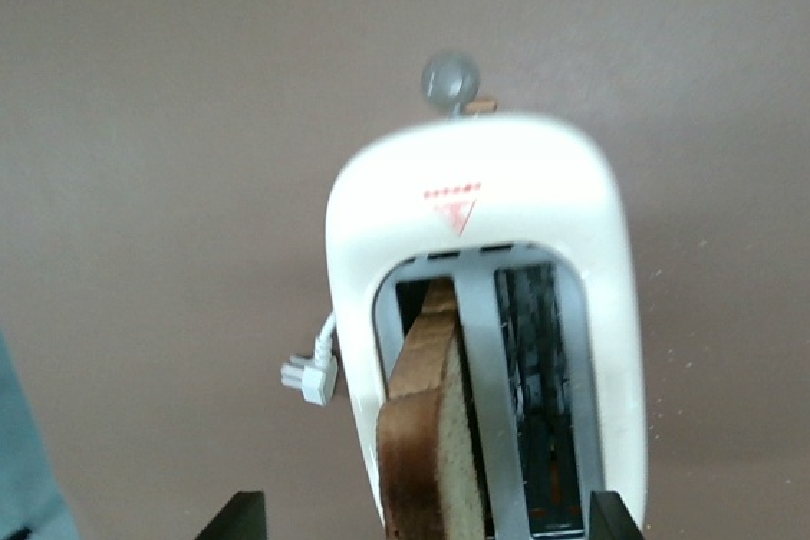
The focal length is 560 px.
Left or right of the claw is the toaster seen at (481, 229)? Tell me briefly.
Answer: Horizontally, the toaster seen at (481, 229) is offset from the gripper to the right.
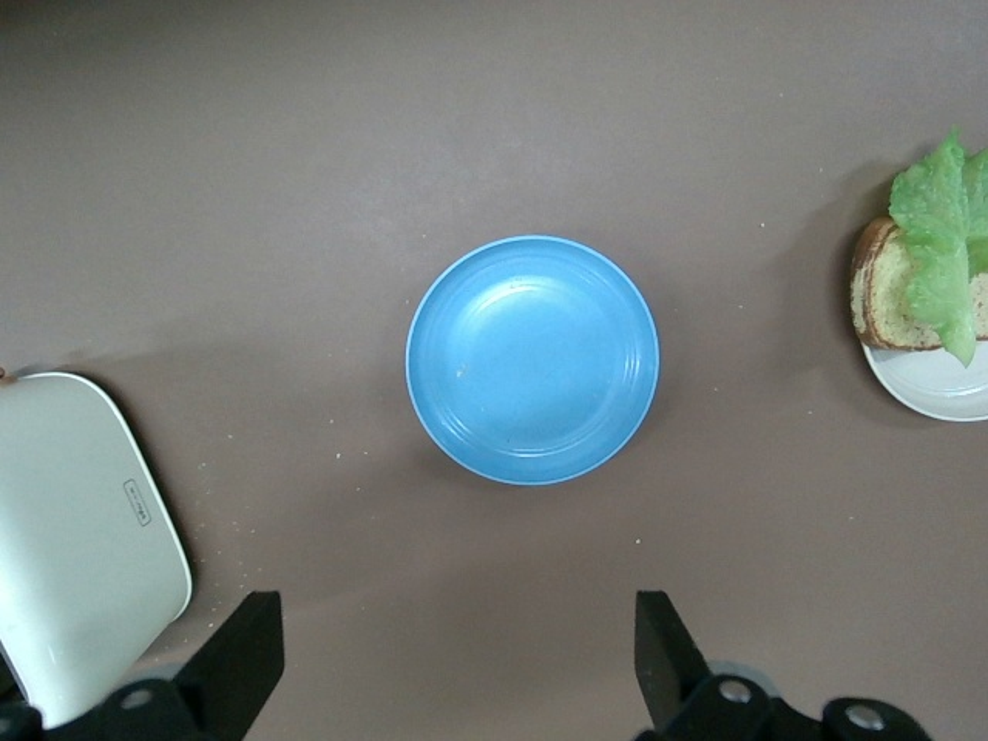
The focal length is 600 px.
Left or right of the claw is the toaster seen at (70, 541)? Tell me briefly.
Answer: Horizontally, the toaster seen at (70, 541) is offset from the gripper to the left.
